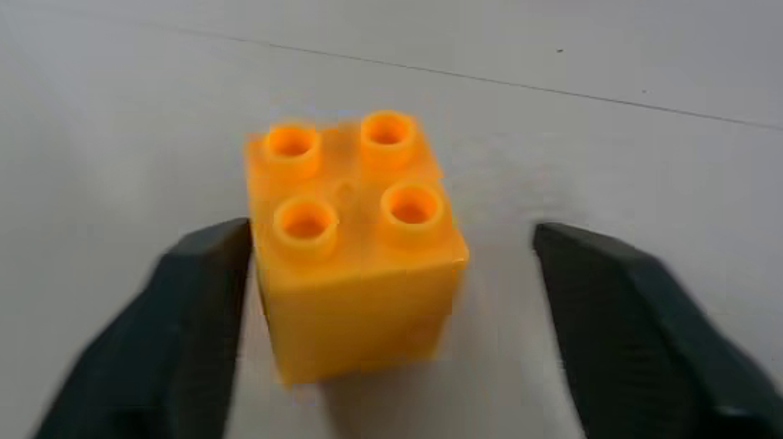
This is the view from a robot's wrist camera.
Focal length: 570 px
Estimate how far from the lens the yellow-orange cube at pixel (352,244) is. Tell me briefly.
Depth: 86 millimeters.
Looking at the picture, what's the actual width of the yellow-orange cube at pixel (352,244)? Tell me briefly.
I'd say 31 millimeters.
What is the maximum extent of the yellow-orange cube at pixel (352,244)? Tell me briefly.
Around 46 millimeters long.
